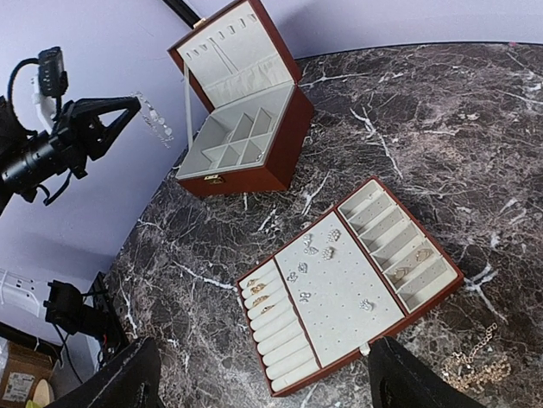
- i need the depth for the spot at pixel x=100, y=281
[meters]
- ~0.666 meters
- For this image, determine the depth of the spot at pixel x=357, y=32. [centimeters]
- ~51.0 centimeters
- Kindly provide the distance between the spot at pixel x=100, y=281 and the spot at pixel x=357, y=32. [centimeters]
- ~84.1 centimeters
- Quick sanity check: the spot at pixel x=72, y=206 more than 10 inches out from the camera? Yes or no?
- yes
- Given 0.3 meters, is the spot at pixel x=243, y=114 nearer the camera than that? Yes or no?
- no
